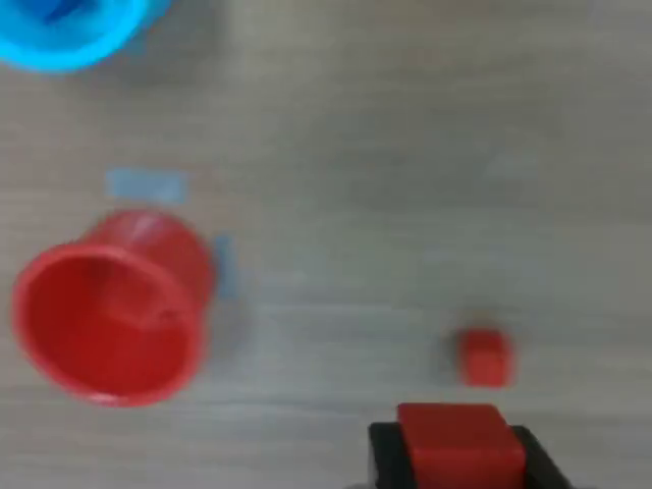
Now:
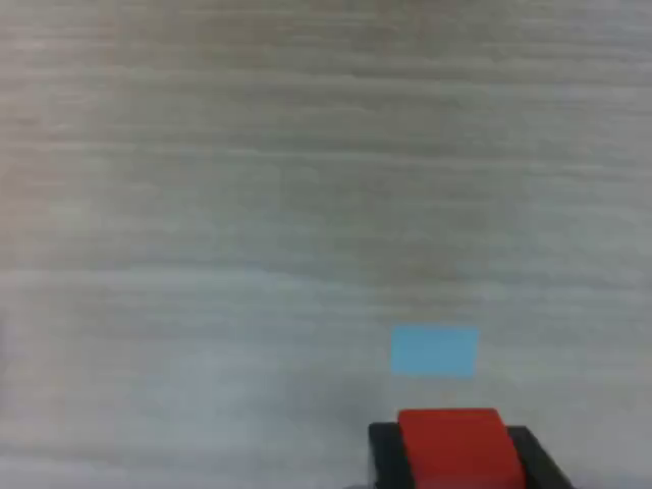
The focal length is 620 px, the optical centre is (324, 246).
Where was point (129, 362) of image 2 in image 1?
[325, 350]
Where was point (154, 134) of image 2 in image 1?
[355, 240]
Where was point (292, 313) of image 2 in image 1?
[415, 325]
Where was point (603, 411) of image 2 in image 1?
[579, 376]
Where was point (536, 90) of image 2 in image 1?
[543, 222]
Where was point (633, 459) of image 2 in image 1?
[597, 403]
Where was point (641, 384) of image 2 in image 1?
[599, 362]
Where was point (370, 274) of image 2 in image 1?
[457, 306]
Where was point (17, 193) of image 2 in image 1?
[283, 266]
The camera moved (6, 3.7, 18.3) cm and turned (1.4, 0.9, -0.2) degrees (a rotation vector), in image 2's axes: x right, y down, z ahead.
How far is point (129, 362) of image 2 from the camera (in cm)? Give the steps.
Same point in image 1: (325, 350)
Lens distortion: small
Without the rotation = (325, 350) rotated by (-1.4, -0.9, 0.2) degrees = (315, 366)
Disparity in x = 315 - 129 = 186 px
Pixels from centre = 315 - 324 = -9 px
Depth = (focal length * move right - pixels from centre * move ahead) / disparity = (620 * 6 - (-9) * 18.3) / 186 = (3720 - (-164.7)) / 186 = 3884.7 / 186 = 20.9 cm
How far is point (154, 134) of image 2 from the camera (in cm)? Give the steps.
Same point in image 1: (355, 240)
Lens distortion: small
Without the rotation = (355, 240) rotated by (-1.4, -0.9, 0.2) degrees = (345, 255)
Disparity in x = 345 - 154 = 191 px
Pixels from centre = 345 - 324 = 21 px
Depth = (focal length * move right - pixels from centre * move ahead) / disparity = (620 * 6 - 21 * 18.3) / 191 = (3720 - 384.3) / 191 = 3335.7 / 191 = 17.5 cm
